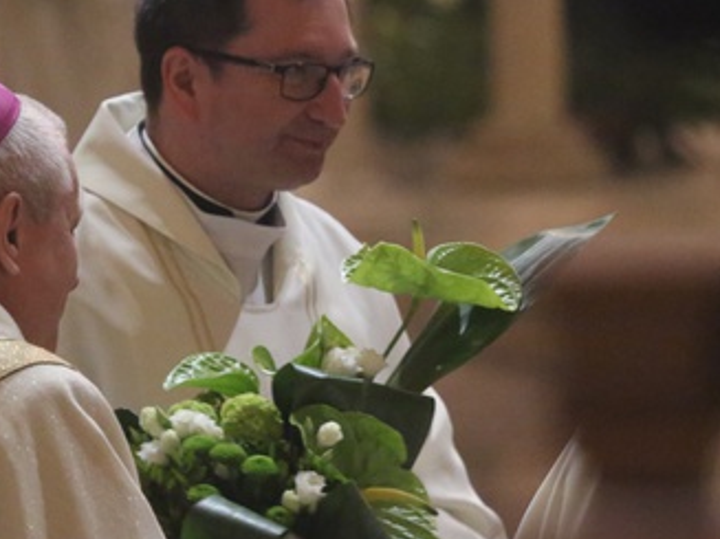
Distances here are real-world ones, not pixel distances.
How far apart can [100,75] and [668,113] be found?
6.72 metres

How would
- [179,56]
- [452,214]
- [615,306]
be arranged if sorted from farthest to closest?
1. [452,214]
2. [179,56]
3. [615,306]

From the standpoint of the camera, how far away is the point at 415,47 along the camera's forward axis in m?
24.0

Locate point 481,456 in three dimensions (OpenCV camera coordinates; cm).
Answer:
(37, 58, 1620)

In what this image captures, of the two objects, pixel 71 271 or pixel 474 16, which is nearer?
pixel 71 271

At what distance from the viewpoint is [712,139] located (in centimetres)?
2365

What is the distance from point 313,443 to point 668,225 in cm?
1376

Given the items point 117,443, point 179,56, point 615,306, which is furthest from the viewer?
point 179,56

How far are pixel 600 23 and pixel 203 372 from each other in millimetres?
4115

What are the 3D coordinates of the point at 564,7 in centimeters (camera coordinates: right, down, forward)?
(89, -113, 2281)

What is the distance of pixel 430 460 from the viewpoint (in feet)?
29.1

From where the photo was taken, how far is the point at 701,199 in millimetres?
22361

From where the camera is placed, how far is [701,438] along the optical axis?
3.53 metres

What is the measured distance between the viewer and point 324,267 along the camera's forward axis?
953cm

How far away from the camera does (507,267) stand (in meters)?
7.69

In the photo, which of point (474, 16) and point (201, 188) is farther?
point (474, 16)

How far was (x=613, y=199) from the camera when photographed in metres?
22.4

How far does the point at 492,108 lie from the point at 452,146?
1.23ft

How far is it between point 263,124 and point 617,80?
13.7 meters

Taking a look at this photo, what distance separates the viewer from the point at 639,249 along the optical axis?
11.1ft

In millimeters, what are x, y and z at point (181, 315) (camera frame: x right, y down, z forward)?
(-309, 80, 9128)

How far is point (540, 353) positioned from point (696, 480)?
48 centimetres

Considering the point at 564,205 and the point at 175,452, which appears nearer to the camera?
the point at 175,452
